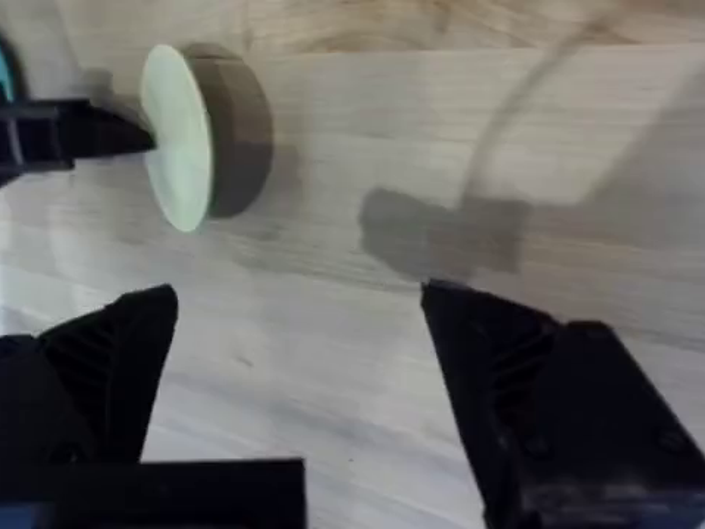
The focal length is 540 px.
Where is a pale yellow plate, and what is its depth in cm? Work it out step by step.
Position in the image: (179, 162)
Edge pixels: (170, 46), (185, 231)
Apparent size = √((185 − 170)² + (231 − 46)²) = 186 px
True size ≈ 11.1 cm
Distance from the camera = focal length × true size ÷ apparent size = 540 × 11.1 ÷ 186 = 32.2 cm
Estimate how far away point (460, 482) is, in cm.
33.0
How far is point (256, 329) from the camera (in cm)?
38.1
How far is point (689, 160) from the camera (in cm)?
23.4
